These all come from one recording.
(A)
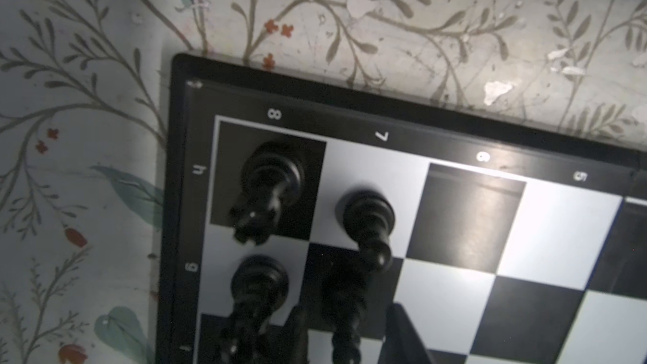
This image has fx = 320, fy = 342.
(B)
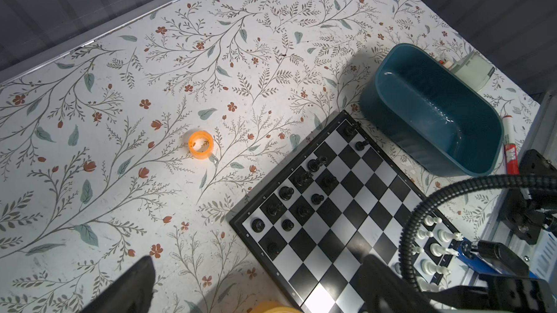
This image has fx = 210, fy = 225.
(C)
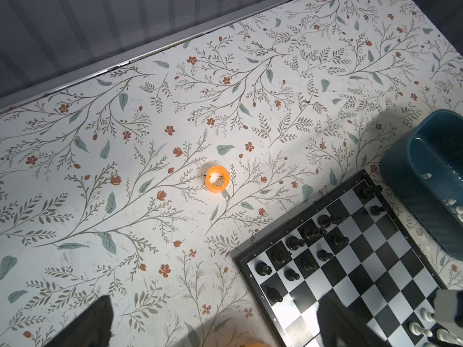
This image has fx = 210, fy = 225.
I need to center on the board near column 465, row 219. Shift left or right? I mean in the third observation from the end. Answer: Right.
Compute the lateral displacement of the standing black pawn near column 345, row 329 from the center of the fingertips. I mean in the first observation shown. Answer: Right by 0.1 cm.
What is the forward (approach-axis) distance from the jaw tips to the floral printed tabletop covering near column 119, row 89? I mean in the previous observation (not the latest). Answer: 29.0 cm.
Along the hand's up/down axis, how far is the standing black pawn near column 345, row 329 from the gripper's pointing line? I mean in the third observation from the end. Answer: Down by 0.1 cm.
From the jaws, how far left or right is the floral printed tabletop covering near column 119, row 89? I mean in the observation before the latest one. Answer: Left by 22.2 cm.
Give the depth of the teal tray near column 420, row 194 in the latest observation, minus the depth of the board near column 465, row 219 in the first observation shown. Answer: 23.8 cm.
